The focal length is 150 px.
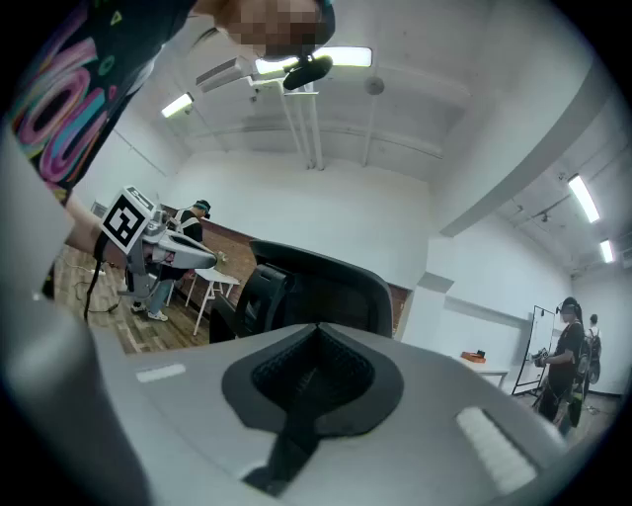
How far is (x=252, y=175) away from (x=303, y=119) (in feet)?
4.08

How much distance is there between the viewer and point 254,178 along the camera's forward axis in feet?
7.33

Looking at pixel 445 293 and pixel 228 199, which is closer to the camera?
pixel 445 293

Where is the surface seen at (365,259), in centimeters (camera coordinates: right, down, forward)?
(58.2, 9.9, 173.3)

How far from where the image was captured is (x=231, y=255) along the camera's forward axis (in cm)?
202.3

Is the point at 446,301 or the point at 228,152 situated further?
the point at 228,152

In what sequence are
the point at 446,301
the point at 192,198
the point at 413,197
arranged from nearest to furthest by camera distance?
the point at 446,301, the point at 413,197, the point at 192,198

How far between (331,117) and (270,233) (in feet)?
5.80

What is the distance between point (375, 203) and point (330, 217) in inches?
25.95

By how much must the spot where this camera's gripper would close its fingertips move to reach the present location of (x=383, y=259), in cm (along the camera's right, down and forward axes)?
(80.6, 4.7, 160.0)

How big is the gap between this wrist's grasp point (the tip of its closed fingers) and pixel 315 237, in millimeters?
1778

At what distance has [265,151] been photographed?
238.4 centimetres

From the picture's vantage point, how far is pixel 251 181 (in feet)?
7.31

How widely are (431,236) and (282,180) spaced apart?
2167 millimetres

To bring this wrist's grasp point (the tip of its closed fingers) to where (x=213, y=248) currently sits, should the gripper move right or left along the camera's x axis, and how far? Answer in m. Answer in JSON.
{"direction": "left", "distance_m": 1.627}

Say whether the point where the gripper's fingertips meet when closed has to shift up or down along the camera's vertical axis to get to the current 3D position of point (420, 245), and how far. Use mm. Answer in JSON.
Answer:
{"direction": "up", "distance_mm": 124}

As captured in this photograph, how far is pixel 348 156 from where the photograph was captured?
204.2 centimetres

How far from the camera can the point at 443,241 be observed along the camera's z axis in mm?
1419

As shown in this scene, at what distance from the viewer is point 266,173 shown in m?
2.23

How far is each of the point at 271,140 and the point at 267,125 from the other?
0.935 feet

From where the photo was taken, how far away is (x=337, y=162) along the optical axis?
6.979 feet

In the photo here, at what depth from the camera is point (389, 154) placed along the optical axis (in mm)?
1734

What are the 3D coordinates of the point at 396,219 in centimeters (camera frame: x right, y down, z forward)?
(104.2, -41.1, 180.7)

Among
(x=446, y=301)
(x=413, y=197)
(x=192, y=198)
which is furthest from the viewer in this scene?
(x=192, y=198)

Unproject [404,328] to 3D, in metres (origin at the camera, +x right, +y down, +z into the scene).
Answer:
(0.951, 0.846, 1.387)

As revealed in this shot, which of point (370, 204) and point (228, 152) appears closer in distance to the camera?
point (370, 204)

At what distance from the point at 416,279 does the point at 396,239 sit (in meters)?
0.54
